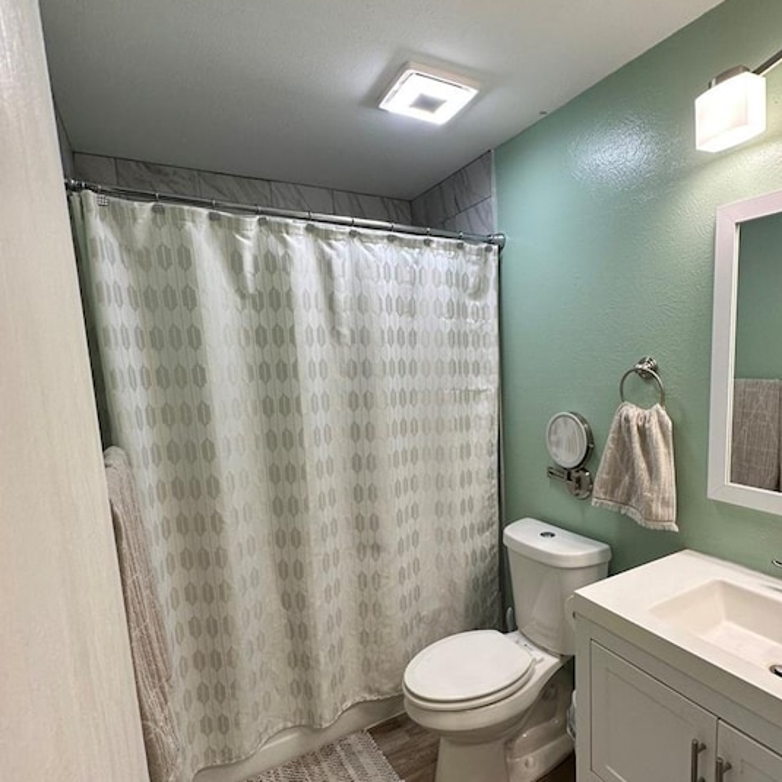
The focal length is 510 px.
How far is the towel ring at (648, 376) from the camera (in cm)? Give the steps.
Edge pixels: (651, 356), (622, 404)
Physical size: about 17.0 cm
Apparent size = sqrt((651 - 622)^2 + (404 - 356)^2) = 56 px
Depth = focal length * physical size / apparent size = 510 * 17.0 / 56 = 154.8 cm
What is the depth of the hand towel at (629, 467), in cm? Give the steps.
Edge pixels: (658, 402), (657, 531)
Physical size: about 38.3 cm
Apparent size = sqrt((658 - 657)^2 + (531 - 402)^2) = 129 px
Depth = focal length * physical size / apparent size = 510 * 38.3 / 129 = 151.4 cm
